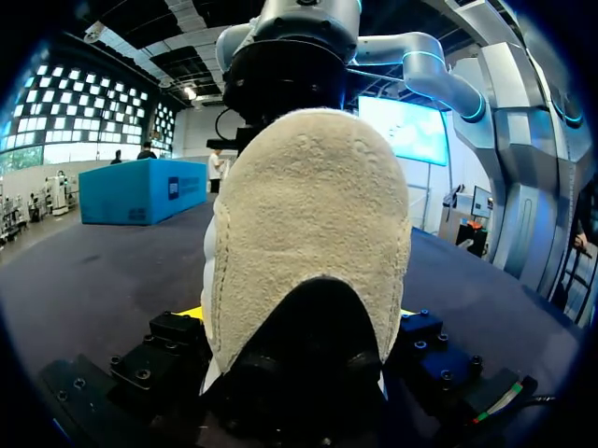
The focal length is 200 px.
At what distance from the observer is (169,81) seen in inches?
143.63

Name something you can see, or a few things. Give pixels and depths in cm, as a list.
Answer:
- shoe [307, 224]: 5.3 cm

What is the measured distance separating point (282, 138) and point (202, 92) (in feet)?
23.81

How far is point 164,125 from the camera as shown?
493.4 centimetres

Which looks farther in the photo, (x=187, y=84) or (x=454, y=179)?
(x=187, y=84)

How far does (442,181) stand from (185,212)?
134.25 inches

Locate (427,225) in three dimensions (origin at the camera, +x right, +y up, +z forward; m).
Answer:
(2.265, 0.055, 2.911)

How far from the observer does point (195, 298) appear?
14.6 cm

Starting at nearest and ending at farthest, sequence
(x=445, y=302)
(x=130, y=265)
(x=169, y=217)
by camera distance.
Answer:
(x=445, y=302) → (x=130, y=265) → (x=169, y=217)

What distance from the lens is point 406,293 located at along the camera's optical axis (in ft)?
0.56

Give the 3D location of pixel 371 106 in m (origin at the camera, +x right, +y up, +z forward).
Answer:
(0.774, 1.273, 1.678)

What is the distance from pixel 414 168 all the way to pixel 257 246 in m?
3.61

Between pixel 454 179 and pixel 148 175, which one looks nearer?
pixel 148 175

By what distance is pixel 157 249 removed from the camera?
0.750 ft

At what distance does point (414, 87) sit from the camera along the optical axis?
1.111 ft

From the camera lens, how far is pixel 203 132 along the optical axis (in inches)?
208.74

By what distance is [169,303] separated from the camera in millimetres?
131

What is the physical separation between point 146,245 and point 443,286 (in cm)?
40.6
